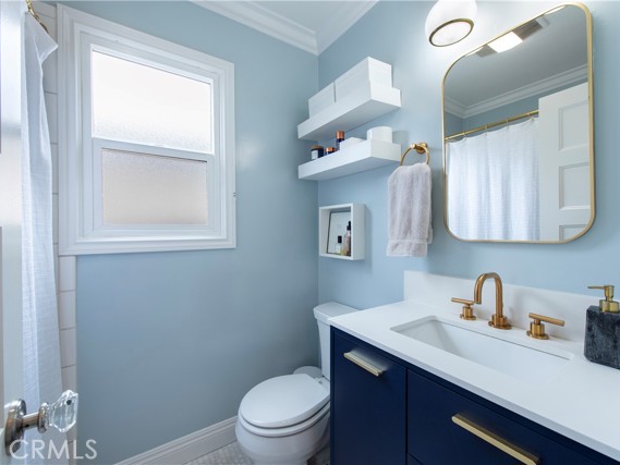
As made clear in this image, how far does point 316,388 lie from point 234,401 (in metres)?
0.57

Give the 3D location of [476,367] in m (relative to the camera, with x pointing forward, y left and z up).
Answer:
(0.72, -0.43, -0.35)

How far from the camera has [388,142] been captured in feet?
4.35

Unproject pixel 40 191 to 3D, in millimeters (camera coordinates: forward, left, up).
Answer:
(1012, 1018, 156)

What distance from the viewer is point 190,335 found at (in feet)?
4.79

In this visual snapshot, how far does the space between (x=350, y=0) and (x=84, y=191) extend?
5.55ft

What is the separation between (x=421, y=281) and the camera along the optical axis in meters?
1.28

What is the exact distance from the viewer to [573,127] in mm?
862

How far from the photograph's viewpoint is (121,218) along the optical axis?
133 centimetres

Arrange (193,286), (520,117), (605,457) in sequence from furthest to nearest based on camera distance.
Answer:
1. (193,286)
2. (520,117)
3. (605,457)

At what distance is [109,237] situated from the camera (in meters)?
1.27

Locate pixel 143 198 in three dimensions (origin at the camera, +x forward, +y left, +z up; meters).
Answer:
(1.39, 0.86, 0.17)

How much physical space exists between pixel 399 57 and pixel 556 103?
0.75 meters

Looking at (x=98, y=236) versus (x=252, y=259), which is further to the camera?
(x=252, y=259)

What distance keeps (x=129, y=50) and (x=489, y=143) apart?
5.54ft

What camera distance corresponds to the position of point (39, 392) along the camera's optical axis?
0.99 meters

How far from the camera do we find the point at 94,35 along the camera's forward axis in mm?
1234

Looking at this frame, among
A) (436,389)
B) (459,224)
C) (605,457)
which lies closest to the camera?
(605,457)

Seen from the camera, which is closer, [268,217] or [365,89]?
[365,89]

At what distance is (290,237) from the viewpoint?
5.91ft

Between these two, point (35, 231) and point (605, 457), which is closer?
point (605, 457)

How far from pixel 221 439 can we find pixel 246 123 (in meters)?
1.82

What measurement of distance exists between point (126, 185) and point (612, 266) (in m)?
1.88
